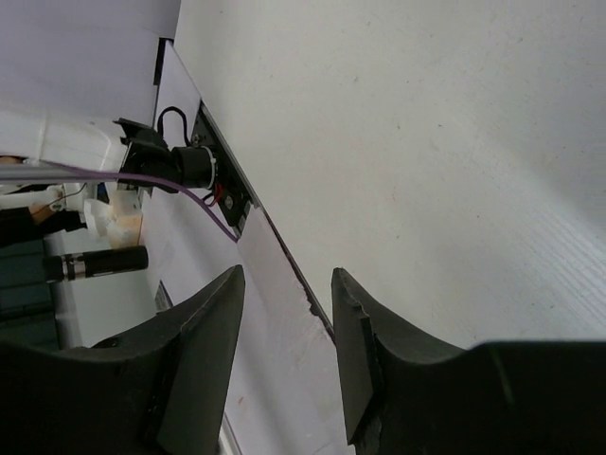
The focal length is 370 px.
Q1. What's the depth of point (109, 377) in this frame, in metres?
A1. 0.05m

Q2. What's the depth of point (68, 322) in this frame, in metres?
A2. 2.09m

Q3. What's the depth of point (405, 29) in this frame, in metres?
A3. 0.28m

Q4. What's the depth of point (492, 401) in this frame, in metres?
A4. 0.03m

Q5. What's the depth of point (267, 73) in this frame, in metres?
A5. 0.44m

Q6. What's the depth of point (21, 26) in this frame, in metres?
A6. 0.59m

